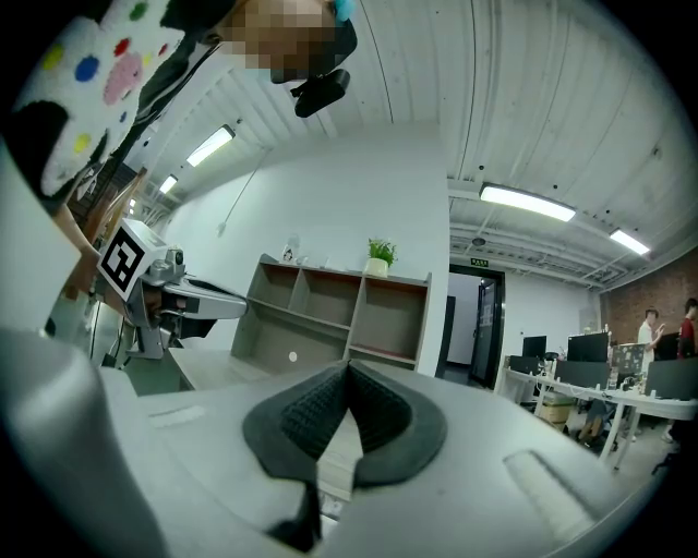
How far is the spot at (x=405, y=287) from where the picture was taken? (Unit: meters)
Maybe 0.6m.
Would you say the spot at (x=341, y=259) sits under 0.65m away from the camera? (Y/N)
N.
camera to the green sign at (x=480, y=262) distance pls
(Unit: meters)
Somewhere near 2.3m.
